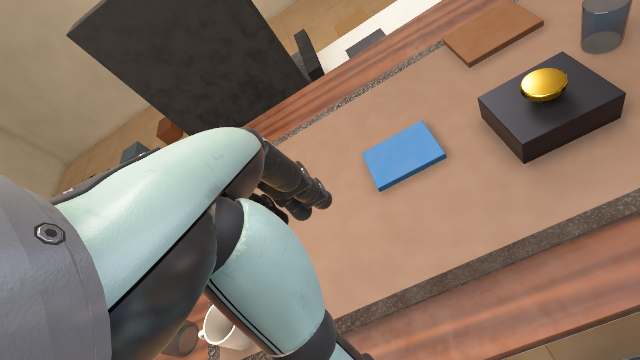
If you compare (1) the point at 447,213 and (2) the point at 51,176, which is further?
(2) the point at 51,176

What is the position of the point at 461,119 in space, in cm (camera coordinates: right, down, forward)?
(31.5, -13.5, 74.4)

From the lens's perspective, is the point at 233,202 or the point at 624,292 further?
the point at 624,292

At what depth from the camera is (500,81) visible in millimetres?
747

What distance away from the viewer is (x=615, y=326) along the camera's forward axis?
3.353 feet

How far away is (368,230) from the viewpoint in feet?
2.327

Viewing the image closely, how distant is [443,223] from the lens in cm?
63.6

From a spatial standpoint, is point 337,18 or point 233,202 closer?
point 233,202

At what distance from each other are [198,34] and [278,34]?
97.95 inches

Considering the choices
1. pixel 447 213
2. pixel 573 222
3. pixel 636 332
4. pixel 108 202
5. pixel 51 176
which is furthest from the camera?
pixel 51 176

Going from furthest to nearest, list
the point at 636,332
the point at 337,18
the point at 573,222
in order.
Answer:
the point at 337,18, the point at 636,332, the point at 573,222

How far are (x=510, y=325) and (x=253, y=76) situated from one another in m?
1.058

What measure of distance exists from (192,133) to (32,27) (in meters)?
3.264

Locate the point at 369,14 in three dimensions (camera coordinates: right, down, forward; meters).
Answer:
(0.399, -1.334, 2.697)

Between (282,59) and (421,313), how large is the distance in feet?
3.093

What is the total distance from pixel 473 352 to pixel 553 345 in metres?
0.795

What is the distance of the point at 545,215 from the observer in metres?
0.557

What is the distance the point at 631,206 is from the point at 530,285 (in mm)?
190

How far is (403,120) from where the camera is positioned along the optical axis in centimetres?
82.7

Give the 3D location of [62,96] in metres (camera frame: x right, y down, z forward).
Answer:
(-2.915, -0.945, 3.786)

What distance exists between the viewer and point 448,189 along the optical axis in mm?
669

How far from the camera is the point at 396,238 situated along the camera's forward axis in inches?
26.29

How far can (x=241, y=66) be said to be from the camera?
117.0 centimetres
